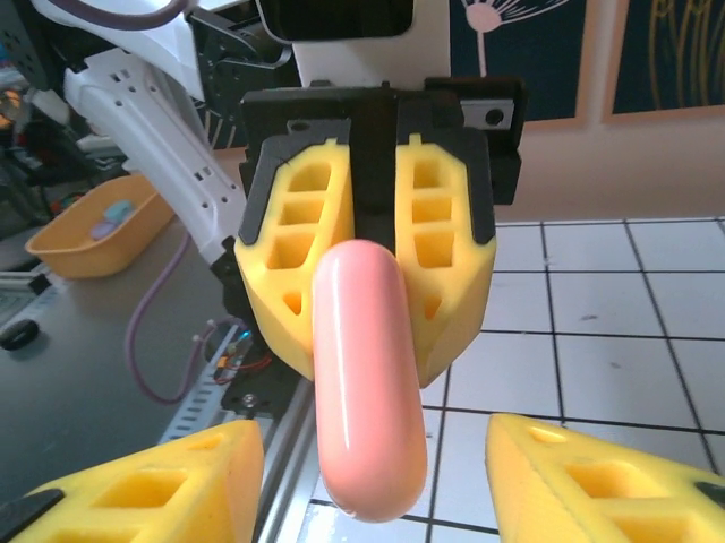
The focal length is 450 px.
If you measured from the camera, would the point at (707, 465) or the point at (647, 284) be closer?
point at (707, 465)
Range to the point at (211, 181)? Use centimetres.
39.7
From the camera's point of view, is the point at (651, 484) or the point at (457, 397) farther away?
point at (457, 397)
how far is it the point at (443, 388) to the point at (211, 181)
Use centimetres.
28.6
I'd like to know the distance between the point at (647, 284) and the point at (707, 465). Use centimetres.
20.7
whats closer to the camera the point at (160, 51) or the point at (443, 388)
point at (160, 51)
